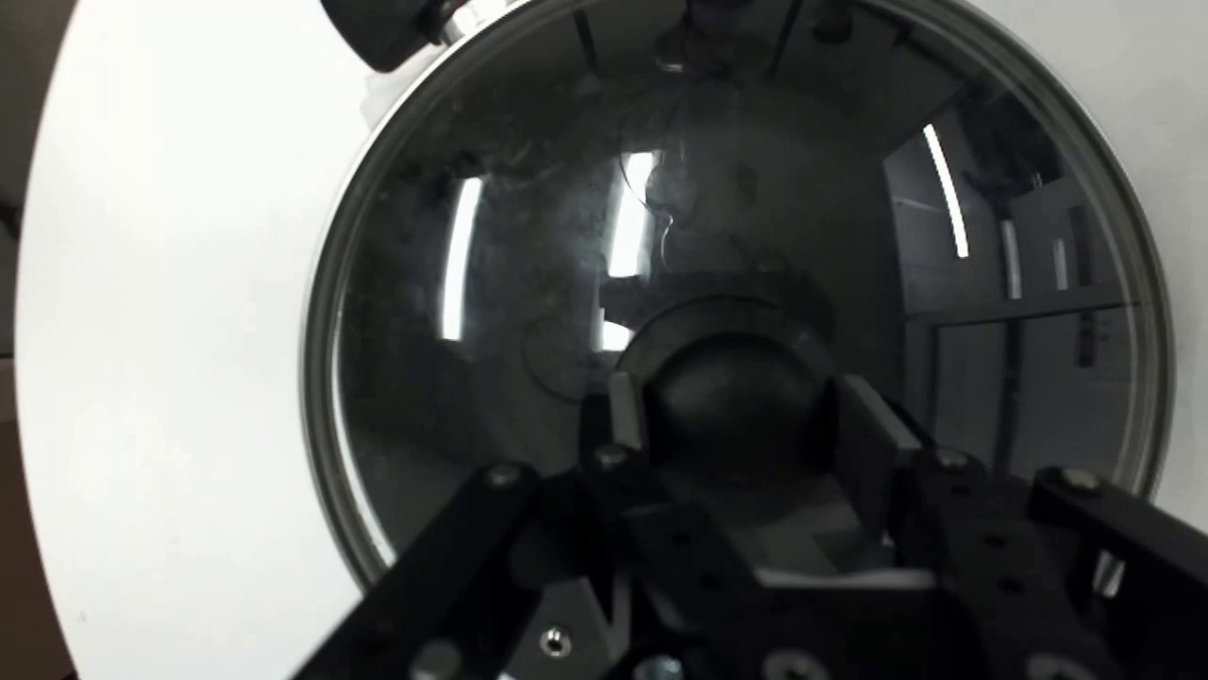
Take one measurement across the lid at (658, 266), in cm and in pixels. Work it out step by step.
Real size ~ 24.0 cm
Edges: (311, 306), (1139, 212)
Size in the image = sqrt((1139 - 311)**2 + (306 - 212)**2) = 833 px
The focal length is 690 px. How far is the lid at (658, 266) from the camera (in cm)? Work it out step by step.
Depth = focal length * real size / size in the image = 690 * 24.0 / 833 = 19.9 cm
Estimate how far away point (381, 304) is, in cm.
21.6
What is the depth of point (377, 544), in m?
0.223
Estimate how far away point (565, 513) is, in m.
0.117
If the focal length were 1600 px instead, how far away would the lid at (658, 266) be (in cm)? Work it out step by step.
Depth = focal length * real size / size in the image = 1600 * 24.0 / 833 = 46.1 cm
